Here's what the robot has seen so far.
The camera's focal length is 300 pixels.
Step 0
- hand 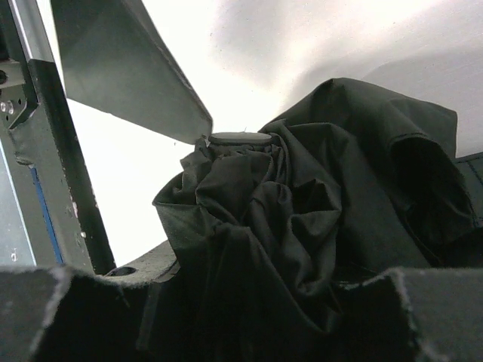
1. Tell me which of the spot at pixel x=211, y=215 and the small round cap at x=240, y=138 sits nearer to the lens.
spot at pixel x=211, y=215
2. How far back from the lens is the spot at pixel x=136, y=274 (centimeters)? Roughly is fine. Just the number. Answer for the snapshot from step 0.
7
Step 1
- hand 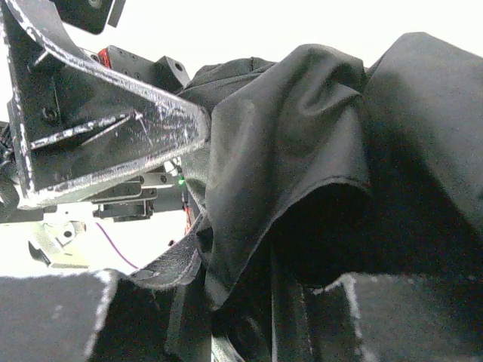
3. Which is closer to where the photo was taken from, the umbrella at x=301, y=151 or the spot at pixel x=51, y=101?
umbrella at x=301, y=151
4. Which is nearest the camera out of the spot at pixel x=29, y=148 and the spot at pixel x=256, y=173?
spot at pixel x=256, y=173
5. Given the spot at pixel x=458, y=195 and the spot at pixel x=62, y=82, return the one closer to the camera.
spot at pixel x=458, y=195
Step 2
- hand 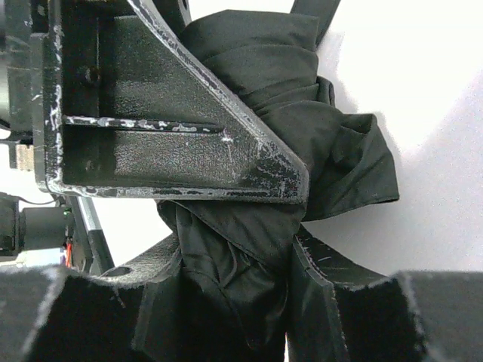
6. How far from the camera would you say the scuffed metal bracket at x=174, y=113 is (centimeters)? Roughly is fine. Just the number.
10
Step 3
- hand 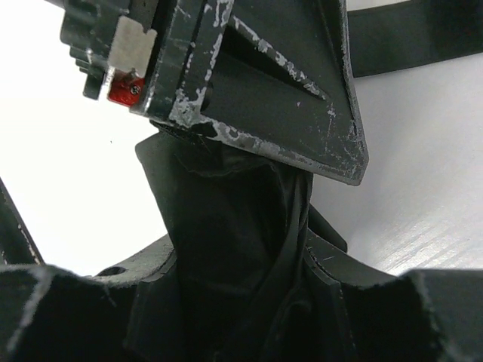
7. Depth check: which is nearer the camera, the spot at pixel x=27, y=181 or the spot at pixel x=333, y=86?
spot at pixel x=333, y=86
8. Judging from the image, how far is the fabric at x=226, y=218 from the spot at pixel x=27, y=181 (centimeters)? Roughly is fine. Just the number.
23
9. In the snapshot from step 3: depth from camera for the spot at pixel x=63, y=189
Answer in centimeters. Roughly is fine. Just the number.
22
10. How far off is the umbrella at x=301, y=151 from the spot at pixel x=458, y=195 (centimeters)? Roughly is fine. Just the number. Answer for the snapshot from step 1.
5
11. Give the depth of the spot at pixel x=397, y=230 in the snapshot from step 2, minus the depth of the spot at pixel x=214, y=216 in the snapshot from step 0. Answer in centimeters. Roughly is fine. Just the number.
4
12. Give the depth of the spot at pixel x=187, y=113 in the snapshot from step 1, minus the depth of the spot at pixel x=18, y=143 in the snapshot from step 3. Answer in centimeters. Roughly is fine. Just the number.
-12
